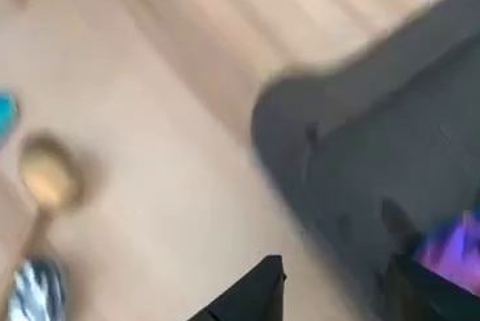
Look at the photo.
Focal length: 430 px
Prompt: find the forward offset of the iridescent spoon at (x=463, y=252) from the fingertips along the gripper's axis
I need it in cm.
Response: 7.5

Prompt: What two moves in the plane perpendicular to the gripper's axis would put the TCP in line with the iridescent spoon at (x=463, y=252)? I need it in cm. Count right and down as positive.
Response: (6.2, 3.6)

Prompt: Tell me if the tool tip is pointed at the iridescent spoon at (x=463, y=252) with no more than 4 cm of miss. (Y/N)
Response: N

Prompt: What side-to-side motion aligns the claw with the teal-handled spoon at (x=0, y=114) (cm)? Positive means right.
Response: -17.8

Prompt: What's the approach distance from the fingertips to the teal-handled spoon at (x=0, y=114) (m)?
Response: 0.141

